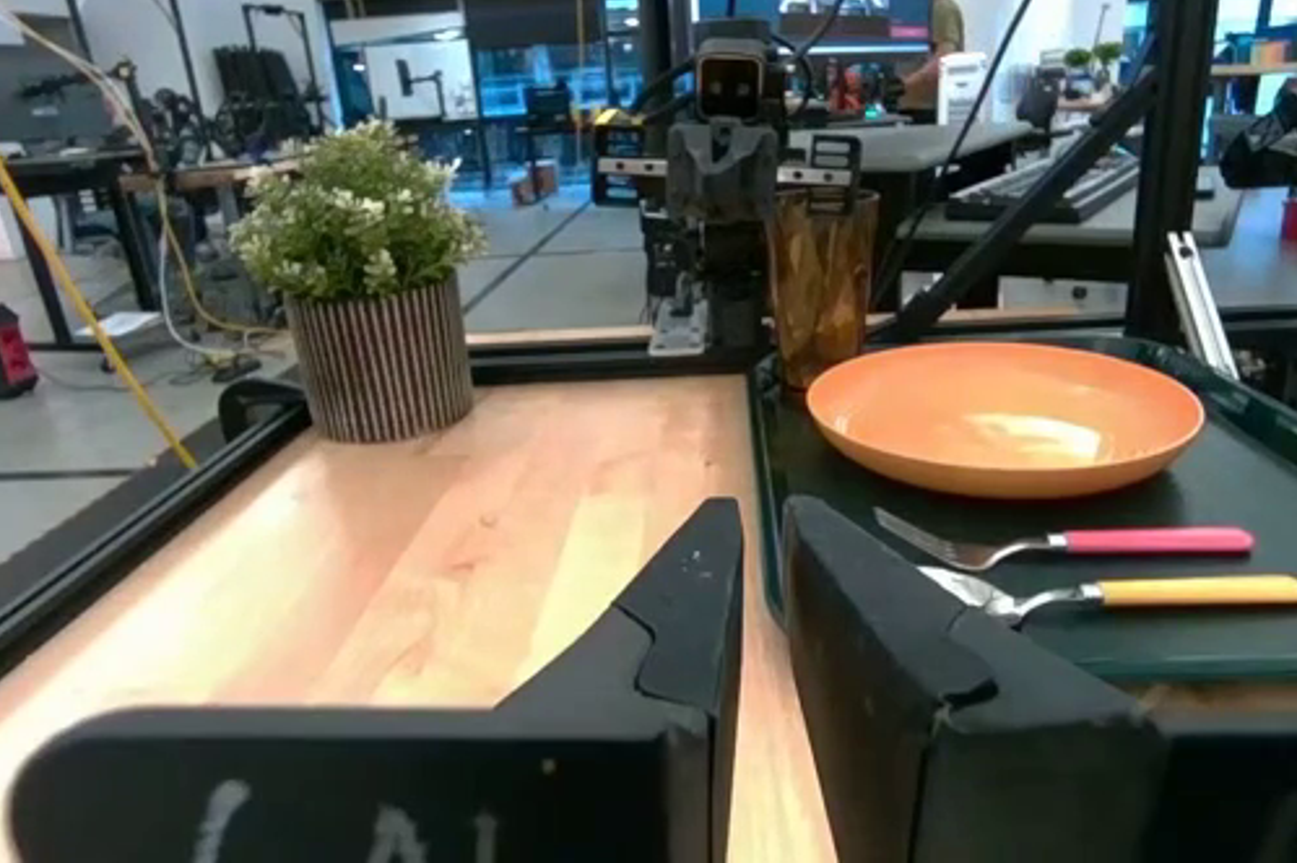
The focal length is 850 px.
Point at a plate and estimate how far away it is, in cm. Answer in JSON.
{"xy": [975, 419], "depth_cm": 60.6}
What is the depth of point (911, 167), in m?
0.98
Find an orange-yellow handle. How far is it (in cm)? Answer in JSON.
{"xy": [1277, 588], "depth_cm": 38.6}
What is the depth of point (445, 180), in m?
0.65
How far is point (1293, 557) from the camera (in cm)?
41.8
